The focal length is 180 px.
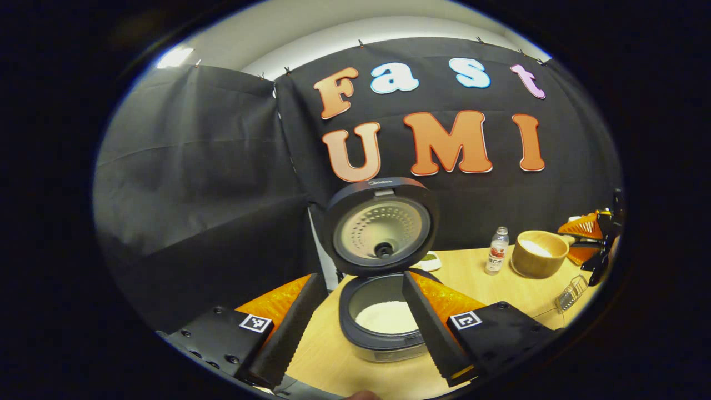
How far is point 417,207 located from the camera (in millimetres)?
303

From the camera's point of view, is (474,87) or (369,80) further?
(369,80)

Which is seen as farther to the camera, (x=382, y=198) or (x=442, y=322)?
(x=382, y=198)

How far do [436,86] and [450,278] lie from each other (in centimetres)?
88.0

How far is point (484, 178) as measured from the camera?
593mm

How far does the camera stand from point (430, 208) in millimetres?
301

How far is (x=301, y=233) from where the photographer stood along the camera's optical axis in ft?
3.238

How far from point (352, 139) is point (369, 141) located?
0.092m

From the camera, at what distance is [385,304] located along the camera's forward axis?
1.208ft

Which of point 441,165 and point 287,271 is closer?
point 441,165

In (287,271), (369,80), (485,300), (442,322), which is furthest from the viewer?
(287,271)

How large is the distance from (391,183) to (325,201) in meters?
0.799

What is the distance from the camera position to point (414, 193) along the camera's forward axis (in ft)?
0.912

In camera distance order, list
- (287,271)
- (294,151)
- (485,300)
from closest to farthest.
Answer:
1. (485,300)
2. (287,271)
3. (294,151)

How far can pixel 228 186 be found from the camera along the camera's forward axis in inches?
22.68

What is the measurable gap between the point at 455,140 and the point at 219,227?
38.92 inches

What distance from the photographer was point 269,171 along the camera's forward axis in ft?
2.665

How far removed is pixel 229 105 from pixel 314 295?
0.988 m

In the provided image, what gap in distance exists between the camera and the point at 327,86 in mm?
787

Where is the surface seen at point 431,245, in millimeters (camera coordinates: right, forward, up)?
(168, 359, -109)

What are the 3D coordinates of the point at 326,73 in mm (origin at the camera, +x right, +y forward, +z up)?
(-167, 762, 850)

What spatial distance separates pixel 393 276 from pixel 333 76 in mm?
1086

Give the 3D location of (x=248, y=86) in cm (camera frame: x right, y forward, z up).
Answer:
(-64.5, 69.3, 78.6)
